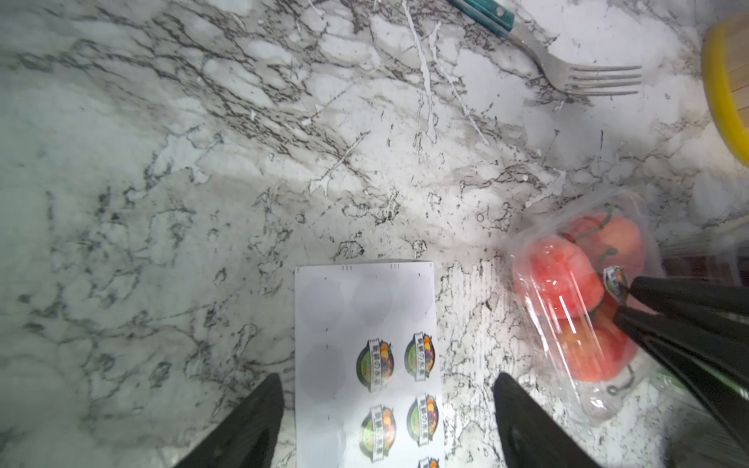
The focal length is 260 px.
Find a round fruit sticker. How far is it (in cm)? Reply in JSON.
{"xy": [375, 363], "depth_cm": 12.9}
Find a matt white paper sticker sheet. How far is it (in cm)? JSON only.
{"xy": [368, 405], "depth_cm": 12.6}
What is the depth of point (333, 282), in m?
0.125
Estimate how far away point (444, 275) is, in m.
0.146
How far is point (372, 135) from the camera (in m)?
0.140
